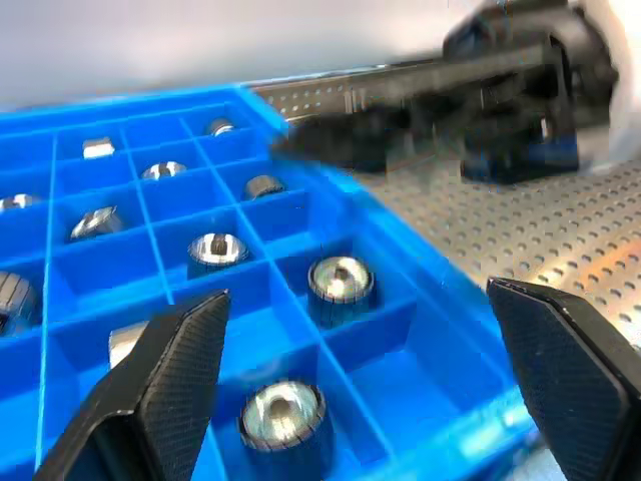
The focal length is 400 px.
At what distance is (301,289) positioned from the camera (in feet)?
0.75

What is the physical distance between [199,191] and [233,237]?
0.229 feet

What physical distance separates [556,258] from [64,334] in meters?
0.31

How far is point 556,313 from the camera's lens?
7.6 cm

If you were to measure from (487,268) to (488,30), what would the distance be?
178 mm

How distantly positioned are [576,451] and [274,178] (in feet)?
0.77

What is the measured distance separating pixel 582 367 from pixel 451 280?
0.337ft

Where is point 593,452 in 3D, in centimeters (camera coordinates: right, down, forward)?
(4.5, 3.5, 6.5)

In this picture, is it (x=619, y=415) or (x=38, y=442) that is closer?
(x=619, y=415)

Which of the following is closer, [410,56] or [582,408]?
[582,408]

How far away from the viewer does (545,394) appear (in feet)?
0.26

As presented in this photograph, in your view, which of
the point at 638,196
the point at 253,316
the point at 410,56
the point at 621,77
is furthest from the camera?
the point at 410,56

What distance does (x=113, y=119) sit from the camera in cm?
32.8

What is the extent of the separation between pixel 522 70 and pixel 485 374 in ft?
0.37

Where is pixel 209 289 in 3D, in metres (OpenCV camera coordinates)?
(-0.056, 0.023, 0.198)

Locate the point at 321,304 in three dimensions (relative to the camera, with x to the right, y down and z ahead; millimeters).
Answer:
(0, 31, 200)

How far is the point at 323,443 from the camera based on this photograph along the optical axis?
0.15 meters

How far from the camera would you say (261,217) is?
10.10 inches

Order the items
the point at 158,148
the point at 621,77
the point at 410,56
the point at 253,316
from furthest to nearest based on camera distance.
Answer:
the point at 410,56, the point at 158,148, the point at 253,316, the point at 621,77

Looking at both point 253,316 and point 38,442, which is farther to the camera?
point 253,316

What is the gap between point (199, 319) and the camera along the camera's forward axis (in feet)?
0.28

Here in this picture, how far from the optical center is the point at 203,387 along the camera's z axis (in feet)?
0.28

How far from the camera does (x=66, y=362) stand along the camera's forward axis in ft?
0.57
